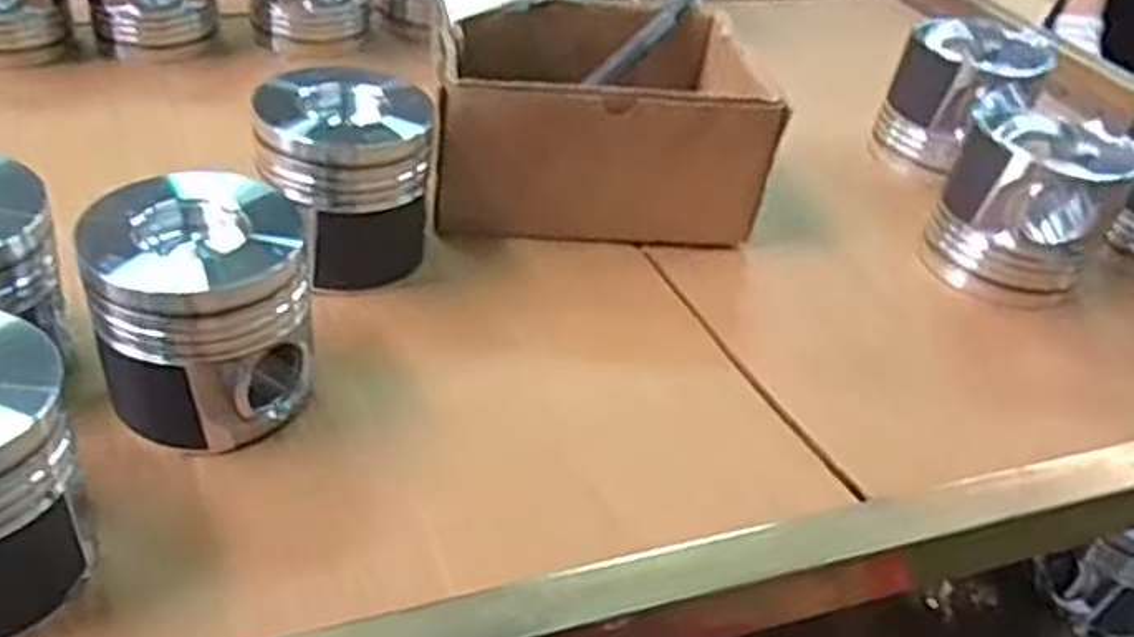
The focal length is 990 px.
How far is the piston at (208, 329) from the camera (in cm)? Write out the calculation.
Edge pixels: (193, 170), (193, 452)
Real size: about 12.6 cm
Size in pixels = 452 - 170 = 282 px
Depth = focal length * real size / size in pixels = 990 * 12.6 / 282 = 44.2 cm
